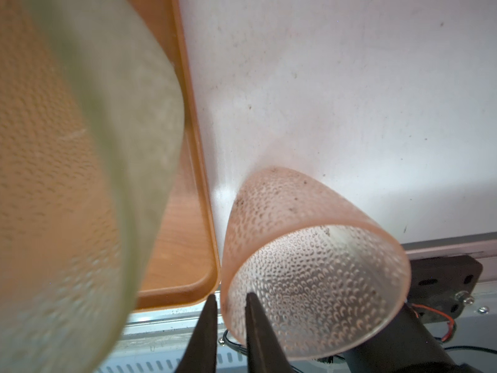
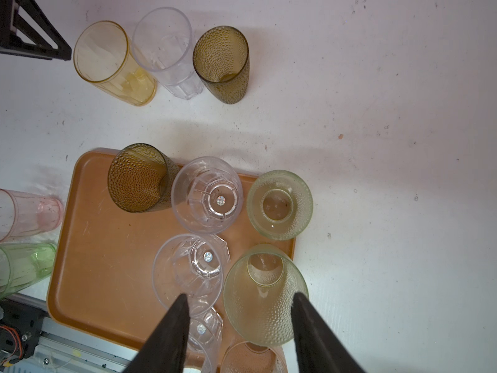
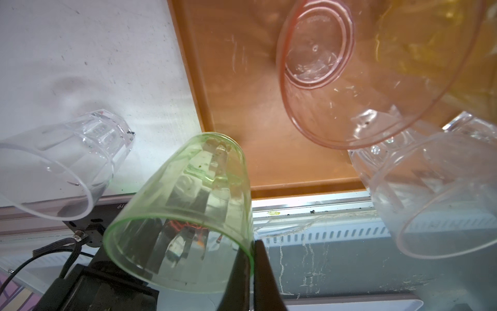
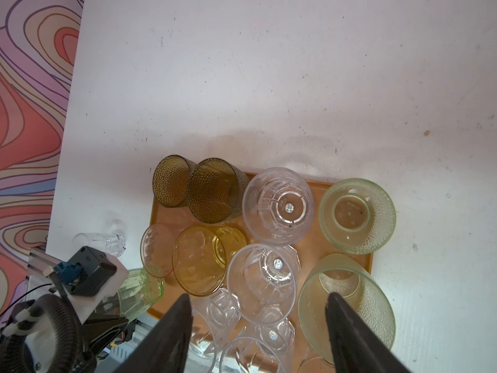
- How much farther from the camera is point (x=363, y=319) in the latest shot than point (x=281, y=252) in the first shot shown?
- 89 millimeters
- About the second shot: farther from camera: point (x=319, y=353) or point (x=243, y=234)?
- point (x=243, y=234)
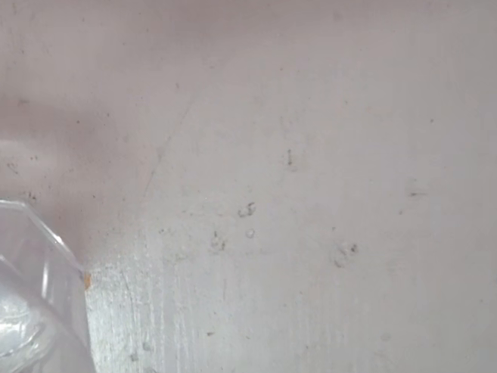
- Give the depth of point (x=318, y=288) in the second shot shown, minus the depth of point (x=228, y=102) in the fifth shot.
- 127 millimeters
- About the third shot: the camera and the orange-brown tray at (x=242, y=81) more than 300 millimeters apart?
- no
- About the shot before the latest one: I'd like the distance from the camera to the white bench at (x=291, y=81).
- 333 millimeters
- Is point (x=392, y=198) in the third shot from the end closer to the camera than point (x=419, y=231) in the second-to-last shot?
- yes
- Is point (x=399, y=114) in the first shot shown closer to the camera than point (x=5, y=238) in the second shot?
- yes
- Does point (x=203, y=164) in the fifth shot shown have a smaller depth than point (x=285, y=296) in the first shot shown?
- no
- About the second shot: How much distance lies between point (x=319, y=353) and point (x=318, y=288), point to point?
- 261 millimeters
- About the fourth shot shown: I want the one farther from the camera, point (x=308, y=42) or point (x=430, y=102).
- point (x=308, y=42)
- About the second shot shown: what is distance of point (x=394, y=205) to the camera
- 300 millimeters
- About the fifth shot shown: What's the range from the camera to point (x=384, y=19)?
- 179 millimeters
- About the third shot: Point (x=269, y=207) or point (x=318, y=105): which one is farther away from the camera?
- point (x=269, y=207)
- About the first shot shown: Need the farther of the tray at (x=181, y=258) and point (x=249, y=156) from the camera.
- the tray at (x=181, y=258)
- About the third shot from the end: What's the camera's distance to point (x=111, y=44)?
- 134 millimeters
